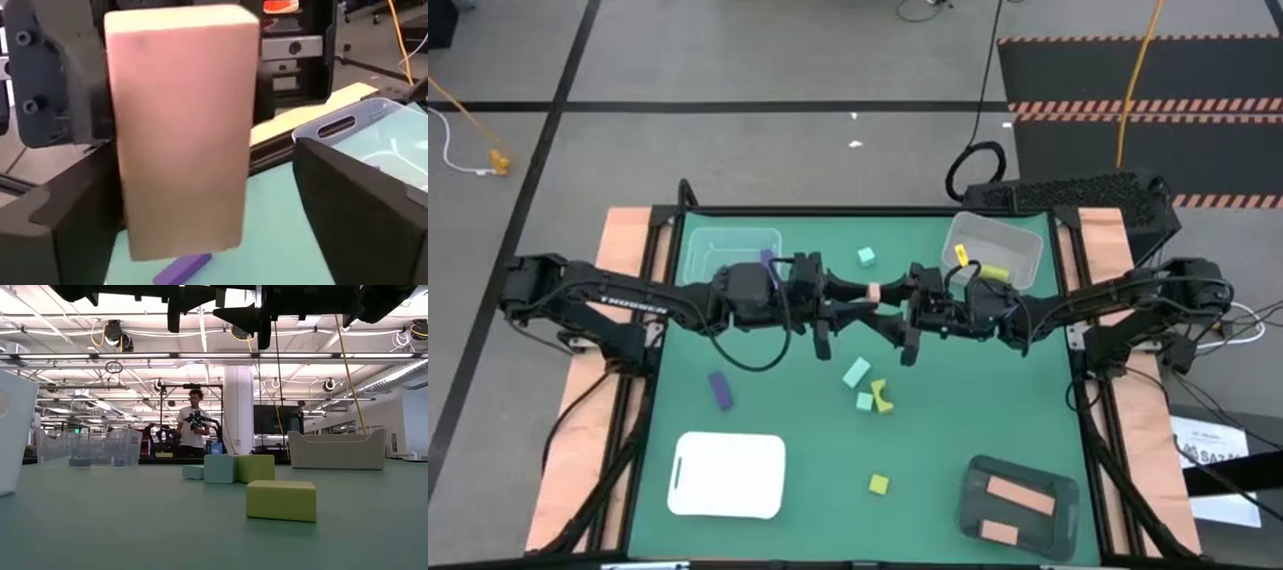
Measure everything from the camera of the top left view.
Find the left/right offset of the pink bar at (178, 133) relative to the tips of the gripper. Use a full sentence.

To be in line with the pink bar at (178, 133), the fingertips should slide 0.9 centimeters left.

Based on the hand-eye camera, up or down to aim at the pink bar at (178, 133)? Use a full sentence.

In image space, the end effector points at the pink bar at (178, 133) after moving up.

